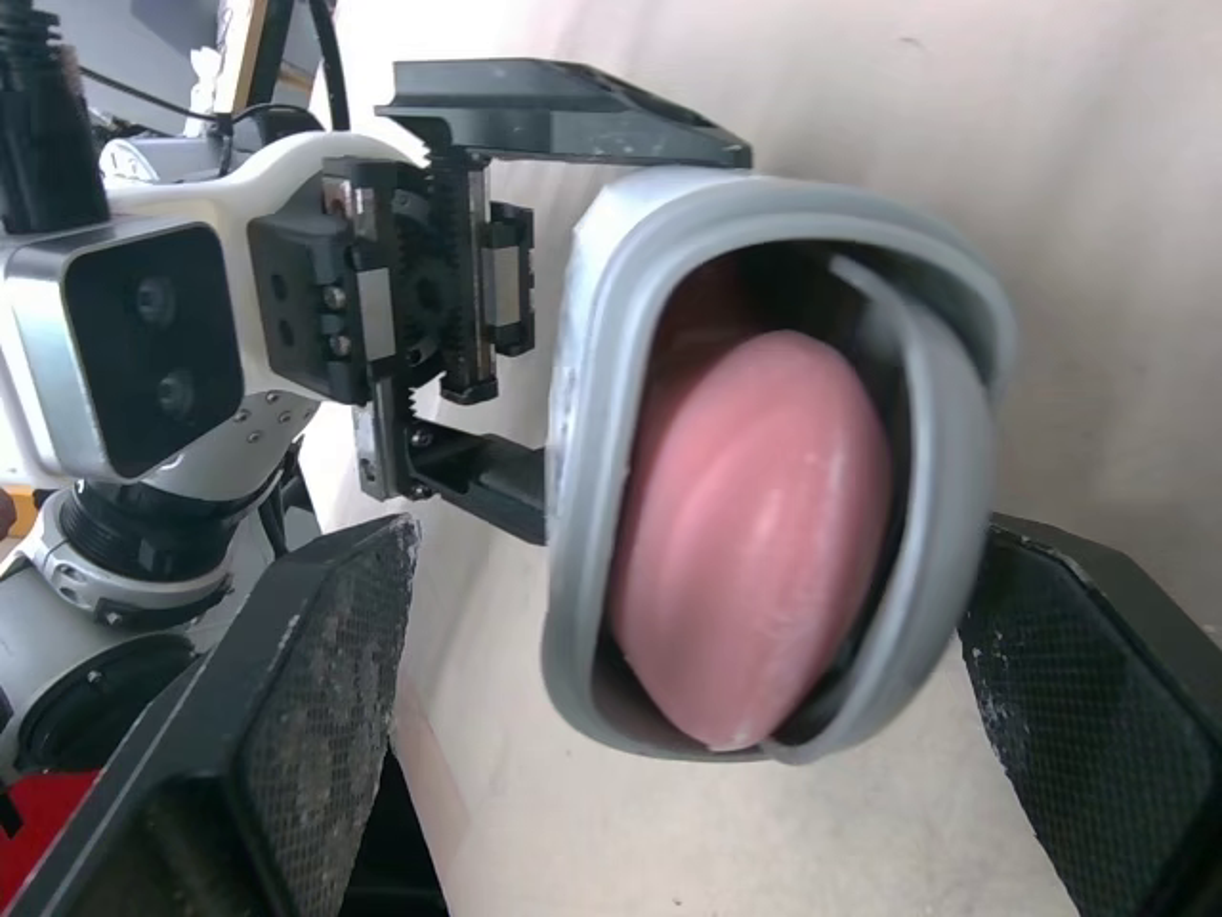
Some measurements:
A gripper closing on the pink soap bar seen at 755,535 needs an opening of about 2.4 centimetres.
